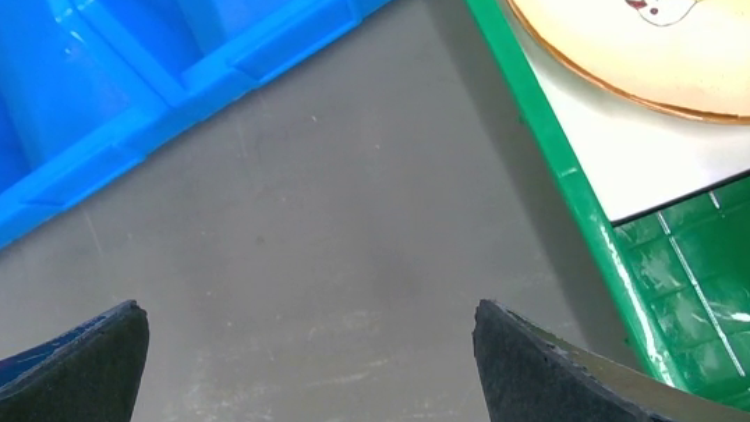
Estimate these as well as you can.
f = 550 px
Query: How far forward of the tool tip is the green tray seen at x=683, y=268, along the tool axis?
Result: The green tray seen at x=683, y=268 is 0.081 metres ahead.
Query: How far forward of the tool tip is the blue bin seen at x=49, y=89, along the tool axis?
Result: The blue bin seen at x=49, y=89 is 0.251 metres ahead.
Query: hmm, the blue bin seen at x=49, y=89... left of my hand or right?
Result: Left, I think.
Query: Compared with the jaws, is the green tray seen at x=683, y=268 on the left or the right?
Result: Hmm, right.
